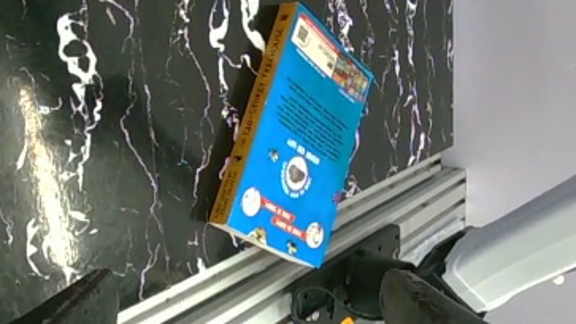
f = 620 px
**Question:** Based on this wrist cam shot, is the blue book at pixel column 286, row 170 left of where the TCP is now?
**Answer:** no

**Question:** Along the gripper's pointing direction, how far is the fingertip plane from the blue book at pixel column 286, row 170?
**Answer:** roughly 276 millimetres

